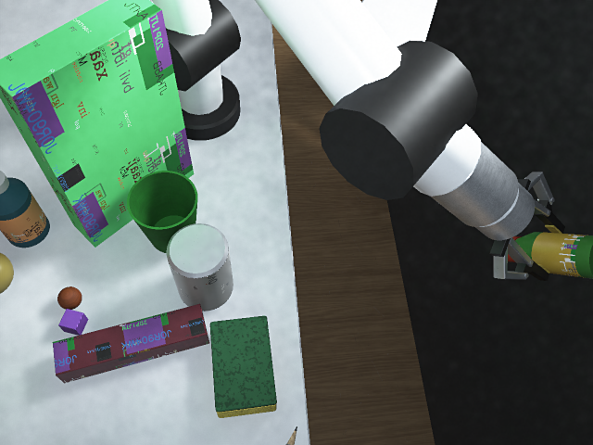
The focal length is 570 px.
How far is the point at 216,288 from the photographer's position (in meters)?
0.711

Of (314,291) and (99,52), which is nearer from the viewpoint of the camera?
(99,52)

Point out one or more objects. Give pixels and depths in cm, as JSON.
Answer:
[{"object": "box", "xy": [99, 109], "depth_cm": 64.0}, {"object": "can", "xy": [201, 265], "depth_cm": 67.3}]

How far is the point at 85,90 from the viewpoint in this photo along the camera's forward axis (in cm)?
60.7

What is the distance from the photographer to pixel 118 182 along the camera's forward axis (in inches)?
29.40

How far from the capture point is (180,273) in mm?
671

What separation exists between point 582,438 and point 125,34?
2.433ft

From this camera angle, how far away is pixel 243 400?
0.665 m

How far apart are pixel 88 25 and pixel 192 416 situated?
1.502ft

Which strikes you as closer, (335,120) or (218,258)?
(335,120)

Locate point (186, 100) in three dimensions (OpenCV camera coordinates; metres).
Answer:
(-0.166, -0.184, 0.866)

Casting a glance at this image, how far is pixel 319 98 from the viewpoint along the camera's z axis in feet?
6.389

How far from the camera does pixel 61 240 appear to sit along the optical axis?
31.76 inches

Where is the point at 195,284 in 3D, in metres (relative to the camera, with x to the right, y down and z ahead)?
(-0.120, 0.073, 0.684)

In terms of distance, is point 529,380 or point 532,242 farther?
point 529,380

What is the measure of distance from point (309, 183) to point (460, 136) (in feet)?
4.218

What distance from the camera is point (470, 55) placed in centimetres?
104.6

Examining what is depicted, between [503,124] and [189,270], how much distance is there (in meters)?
0.567
